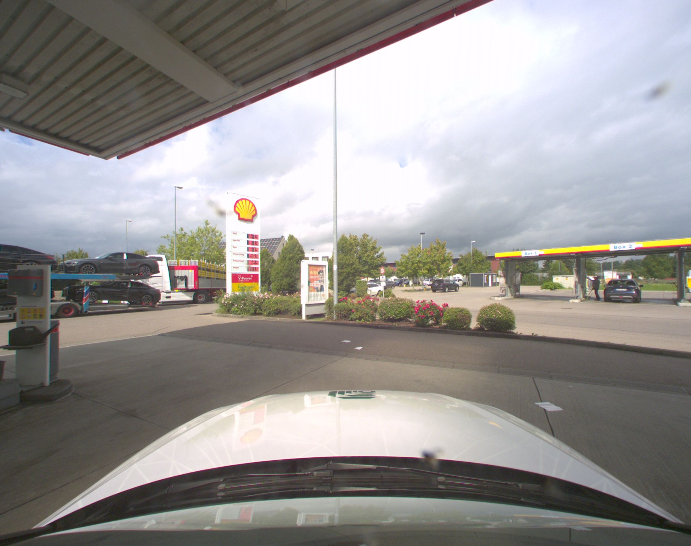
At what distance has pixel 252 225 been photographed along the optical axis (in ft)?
59.8

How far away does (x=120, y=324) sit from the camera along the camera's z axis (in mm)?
12454

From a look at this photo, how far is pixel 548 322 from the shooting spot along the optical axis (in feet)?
37.2

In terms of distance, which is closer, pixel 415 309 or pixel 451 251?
pixel 415 309

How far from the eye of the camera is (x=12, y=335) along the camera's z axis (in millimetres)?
4025

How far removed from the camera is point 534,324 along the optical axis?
36.1 feet

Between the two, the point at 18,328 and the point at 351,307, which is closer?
the point at 18,328

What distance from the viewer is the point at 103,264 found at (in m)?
16.8

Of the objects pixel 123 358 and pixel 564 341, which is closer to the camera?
pixel 123 358

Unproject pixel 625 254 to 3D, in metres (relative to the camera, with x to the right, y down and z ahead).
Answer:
(21.16, -1.39, 21.67)

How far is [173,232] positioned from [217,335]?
70035 millimetres

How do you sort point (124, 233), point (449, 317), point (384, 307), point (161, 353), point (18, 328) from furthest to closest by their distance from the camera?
point (124, 233)
point (384, 307)
point (449, 317)
point (161, 353)
point (18, 328)

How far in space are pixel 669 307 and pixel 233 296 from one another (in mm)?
23120

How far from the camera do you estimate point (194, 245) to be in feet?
198

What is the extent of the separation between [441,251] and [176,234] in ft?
200

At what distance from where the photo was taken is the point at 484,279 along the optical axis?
48.2m

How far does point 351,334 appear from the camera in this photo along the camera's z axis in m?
8.79

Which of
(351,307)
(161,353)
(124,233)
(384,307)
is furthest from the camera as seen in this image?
(124,233)

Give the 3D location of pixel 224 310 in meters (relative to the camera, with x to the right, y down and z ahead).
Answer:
(-6.50, 2.00, 15.53)

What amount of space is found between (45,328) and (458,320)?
9057 millimetres

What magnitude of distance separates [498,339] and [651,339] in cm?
448

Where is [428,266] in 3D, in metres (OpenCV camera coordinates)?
(11.10, -0.89, 38.49)

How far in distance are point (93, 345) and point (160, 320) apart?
610cm
